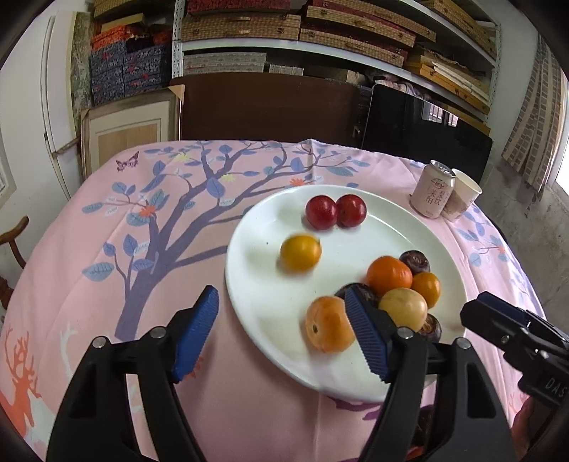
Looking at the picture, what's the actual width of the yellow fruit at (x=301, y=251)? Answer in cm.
3.8 centimeters

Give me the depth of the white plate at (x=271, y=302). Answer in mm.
184 millimeters

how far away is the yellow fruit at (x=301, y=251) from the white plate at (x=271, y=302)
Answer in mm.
52 millimeters

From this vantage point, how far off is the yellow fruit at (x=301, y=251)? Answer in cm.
19.3 centimeters

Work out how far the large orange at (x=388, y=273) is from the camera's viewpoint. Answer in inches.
6.8 inches

